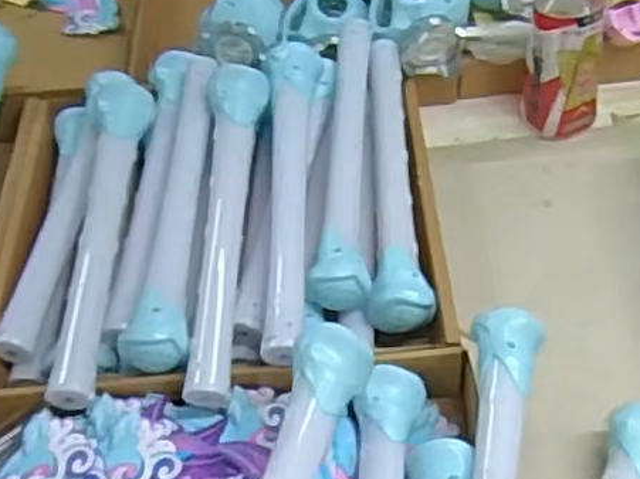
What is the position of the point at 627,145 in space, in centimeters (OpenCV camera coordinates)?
(30.4, -9.3, 86.2)

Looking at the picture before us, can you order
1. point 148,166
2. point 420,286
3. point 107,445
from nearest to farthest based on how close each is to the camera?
point 107,445 → point 420,286 → point 148,166

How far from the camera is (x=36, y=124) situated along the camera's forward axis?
88.3 centimetres

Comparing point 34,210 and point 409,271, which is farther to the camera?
point 34,210

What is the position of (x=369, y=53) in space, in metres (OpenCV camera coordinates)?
(0.048, -0.179, 0.851)

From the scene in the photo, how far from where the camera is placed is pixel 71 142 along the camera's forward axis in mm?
858

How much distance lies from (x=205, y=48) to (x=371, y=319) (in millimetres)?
333

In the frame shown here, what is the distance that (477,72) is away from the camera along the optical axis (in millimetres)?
899

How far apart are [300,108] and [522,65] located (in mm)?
245

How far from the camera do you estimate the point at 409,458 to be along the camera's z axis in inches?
24.33

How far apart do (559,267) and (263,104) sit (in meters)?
0.303

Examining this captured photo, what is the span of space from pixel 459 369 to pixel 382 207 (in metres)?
0.167

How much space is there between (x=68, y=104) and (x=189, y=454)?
0.429 meters

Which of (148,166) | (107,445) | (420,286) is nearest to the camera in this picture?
(107,445)

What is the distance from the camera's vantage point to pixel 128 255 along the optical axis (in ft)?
2.422

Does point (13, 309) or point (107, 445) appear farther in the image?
point (13, 309)

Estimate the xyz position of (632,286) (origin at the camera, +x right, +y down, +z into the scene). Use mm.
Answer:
(273, 42, 764)

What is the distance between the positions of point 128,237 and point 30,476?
0.702 feet

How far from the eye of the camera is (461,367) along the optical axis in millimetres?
669

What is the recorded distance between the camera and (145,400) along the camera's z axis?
670mm

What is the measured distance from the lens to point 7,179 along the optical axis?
2.752 feet

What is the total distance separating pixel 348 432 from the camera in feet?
2.110

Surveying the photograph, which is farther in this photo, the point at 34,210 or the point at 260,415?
the point at 34,210
